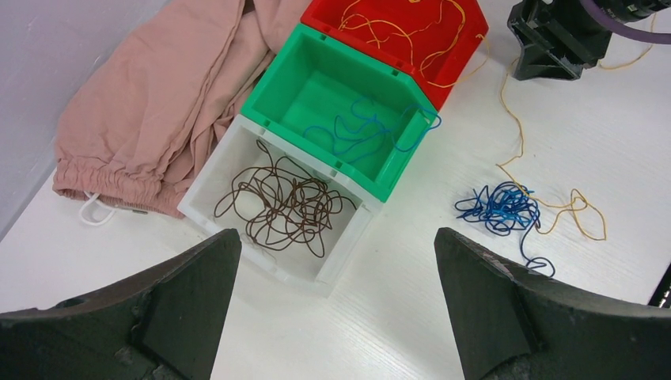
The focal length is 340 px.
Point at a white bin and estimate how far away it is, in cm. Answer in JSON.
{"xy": [306, 264], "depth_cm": 39.6}
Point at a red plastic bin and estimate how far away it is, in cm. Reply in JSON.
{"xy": [411, 19], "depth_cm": 43.3}
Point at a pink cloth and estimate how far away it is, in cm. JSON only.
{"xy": [149, 112], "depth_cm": 39.0}
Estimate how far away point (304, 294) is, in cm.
40.2
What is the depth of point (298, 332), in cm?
39.5
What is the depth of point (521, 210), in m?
0.38
